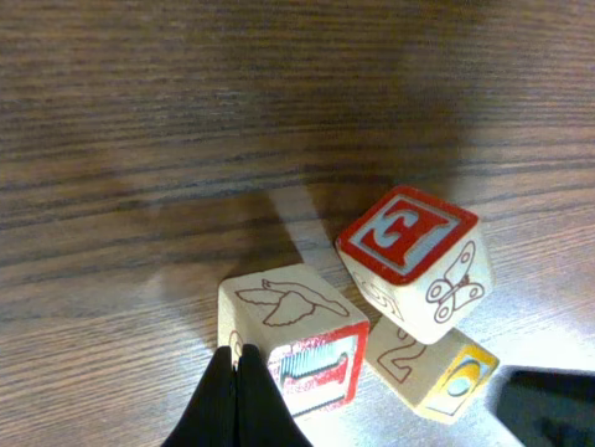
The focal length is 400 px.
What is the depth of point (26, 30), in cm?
7.5
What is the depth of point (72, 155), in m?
0.09
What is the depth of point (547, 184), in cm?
16.8
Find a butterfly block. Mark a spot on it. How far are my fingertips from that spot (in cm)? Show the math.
Where the fingertips would meet: pixel (236, 367), depth: about 9.5 cm
Butterfly block: pixel (284, 312), depth: about 10.3 cm
Ahead = object depth - fingertip depth = 10.3 - 9.5 = 0.8 cm
Right of the fingertips: about 1.2 cm
Down from the fingertips: about -1.1 cm
Distance = sqrt(ahead^2 + right^2 + down^2) = sqrt(0.8^2 + 1.2^2 + (-1.1)^2) = 1.8 cm
